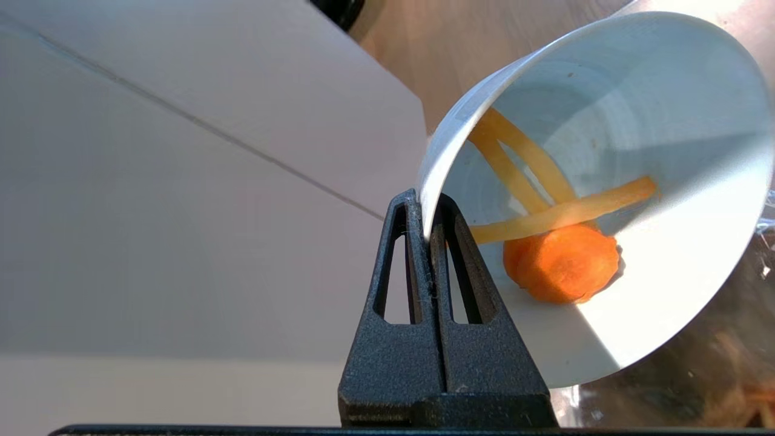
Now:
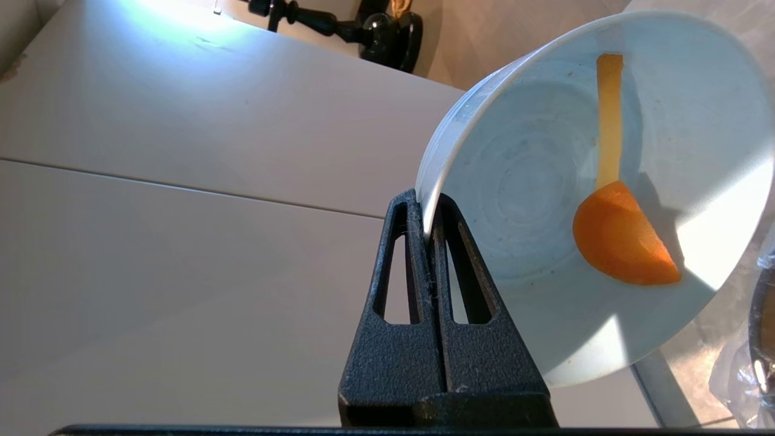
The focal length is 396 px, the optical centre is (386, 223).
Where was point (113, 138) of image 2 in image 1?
out of view
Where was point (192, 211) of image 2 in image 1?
[50, 87]
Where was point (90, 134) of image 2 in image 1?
out of view
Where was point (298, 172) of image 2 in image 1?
[203, 94]
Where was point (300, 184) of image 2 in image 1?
[202, 107]
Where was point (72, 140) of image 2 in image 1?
out of view
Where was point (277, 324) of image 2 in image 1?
[130, 252]
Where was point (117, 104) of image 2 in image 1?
out of view
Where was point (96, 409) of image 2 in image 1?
out of view
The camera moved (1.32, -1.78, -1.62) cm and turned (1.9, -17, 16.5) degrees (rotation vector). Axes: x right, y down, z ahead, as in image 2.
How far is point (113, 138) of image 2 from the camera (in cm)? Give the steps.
In image 1: out of view, so can't triangulate
Depth by eye ≈ 38.7 cm
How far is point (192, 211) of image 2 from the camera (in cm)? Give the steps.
In image 1: (50, 87)
Lens distortion: small
Corrected for the turn = (50, 87) rotated by (-1.9, 17, -16.5) degrees = (199, 191)
Parallax in y = 191 - 211 = -20 px
Pixels from centre = 191 - 223 = -32 px
Depth = (focal length × move down - pixels from centre × move ahead) / parallax = (396 × (-1.78) - (-32) × (-1.62)) / (-20) = (-704.88 - 51.84) / (-20) = -756.72 / (-20) = 37.8 cm
